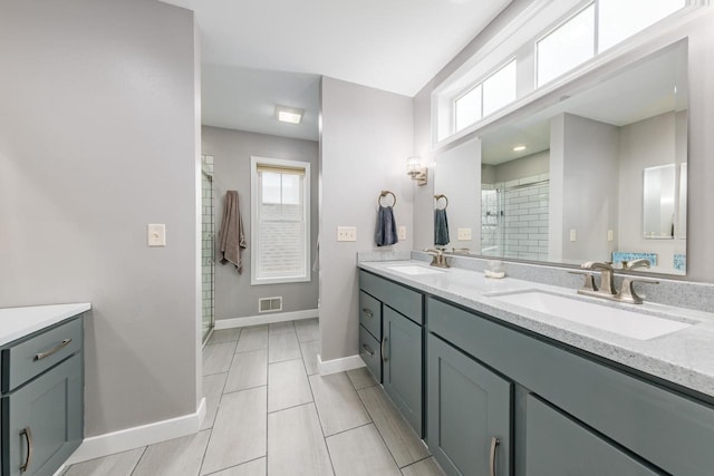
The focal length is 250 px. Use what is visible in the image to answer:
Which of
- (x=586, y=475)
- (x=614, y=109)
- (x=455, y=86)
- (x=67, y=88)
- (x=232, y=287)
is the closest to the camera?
(x=586, y=475)

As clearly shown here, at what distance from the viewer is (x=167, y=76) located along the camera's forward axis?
1.47m

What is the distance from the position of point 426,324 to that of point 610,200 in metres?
0.98

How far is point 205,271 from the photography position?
2.86 m

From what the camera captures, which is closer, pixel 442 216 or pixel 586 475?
pixel 586 475

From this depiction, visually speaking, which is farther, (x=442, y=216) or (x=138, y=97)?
(x=442, y=216)

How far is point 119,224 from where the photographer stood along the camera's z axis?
4.57 ft

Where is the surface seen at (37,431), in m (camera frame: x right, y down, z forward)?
(-1.34, 0.81, 1.05)

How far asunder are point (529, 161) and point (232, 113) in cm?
280

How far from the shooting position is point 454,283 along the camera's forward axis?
4.31 ft

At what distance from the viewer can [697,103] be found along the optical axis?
2.86ft

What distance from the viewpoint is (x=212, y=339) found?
282cm

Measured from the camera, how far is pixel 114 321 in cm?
138

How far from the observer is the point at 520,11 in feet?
4.56

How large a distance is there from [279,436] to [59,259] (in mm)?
1524

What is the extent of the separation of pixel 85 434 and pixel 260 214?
2.38m

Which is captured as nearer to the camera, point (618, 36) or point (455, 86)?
point (618, 36)

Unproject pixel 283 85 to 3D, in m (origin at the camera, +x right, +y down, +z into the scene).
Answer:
(-0.65, -1.36, 2.23)

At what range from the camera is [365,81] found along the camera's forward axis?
2.19 metres

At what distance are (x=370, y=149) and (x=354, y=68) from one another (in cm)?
64

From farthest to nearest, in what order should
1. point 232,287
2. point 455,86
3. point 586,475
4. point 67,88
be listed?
point 232,287 → point 455,86 → point 67,88 → point 586,475

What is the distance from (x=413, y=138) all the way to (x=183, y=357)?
8.22 feet

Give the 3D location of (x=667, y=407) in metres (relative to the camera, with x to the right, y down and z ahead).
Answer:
(0.62, 0.34, 0.50)
